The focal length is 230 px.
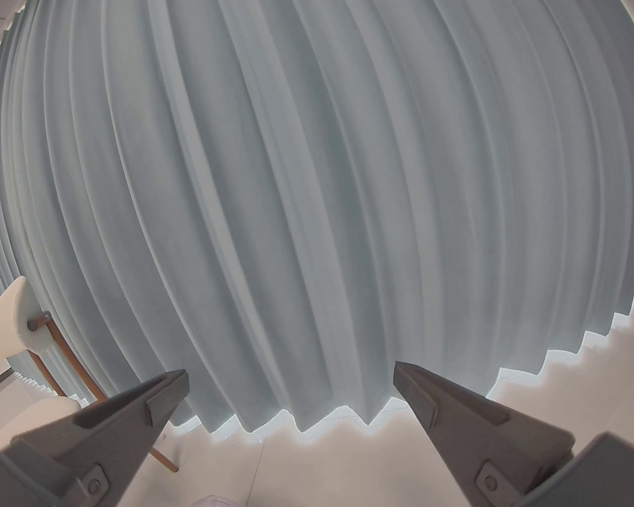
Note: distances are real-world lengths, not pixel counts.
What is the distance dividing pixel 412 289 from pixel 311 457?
608 millimetres

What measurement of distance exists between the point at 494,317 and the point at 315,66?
745 millimetres

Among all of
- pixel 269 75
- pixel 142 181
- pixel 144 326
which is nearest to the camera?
pixel 269 75

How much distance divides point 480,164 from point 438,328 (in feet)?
1.286

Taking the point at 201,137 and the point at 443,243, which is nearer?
the point at 201,137

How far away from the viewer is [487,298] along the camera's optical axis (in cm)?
51.2

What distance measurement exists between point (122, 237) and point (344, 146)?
64.5 centimetres

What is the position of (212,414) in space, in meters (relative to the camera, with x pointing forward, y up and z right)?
(0.677, -0.605, -0.382)

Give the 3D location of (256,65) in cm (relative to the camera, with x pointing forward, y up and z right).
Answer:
(40.8, 42.1, -12.4)

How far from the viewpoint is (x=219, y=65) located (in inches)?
16.22

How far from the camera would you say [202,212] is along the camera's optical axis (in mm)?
541

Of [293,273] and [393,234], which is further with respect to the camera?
[293,273]

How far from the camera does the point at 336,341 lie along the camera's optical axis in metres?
0.604

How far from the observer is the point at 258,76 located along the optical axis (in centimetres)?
42.0

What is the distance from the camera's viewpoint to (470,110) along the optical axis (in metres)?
0.409

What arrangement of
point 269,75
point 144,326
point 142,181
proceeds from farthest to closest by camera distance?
point 144,326
point 142,181
point 269,75

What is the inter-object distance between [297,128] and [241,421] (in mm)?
889

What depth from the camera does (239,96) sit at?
44.3cm

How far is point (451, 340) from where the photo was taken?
54.9cm

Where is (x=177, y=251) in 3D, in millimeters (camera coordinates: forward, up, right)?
(514, 9, -353)

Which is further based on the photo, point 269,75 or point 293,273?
point 293,273

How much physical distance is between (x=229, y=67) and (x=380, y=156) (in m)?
0.406

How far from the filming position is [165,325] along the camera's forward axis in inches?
23.24
